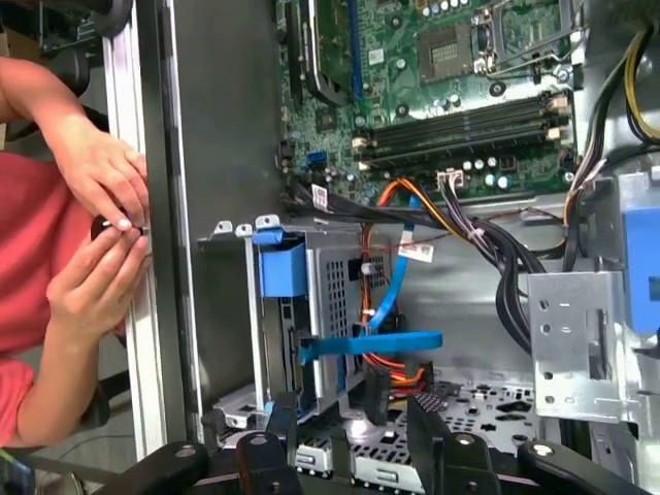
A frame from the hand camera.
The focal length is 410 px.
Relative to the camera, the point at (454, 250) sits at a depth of thirty-five centimetres.
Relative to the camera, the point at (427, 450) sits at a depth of twelve centimetres.
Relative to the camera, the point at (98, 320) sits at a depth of forty-eight centimetres.
